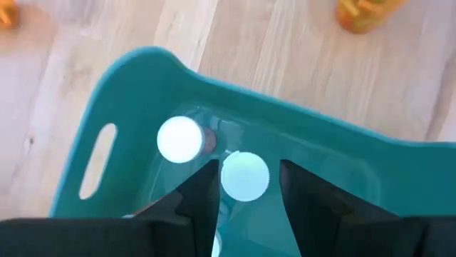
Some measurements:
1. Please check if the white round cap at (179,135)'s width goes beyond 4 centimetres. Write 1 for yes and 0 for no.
0
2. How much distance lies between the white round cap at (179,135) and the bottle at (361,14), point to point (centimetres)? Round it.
15
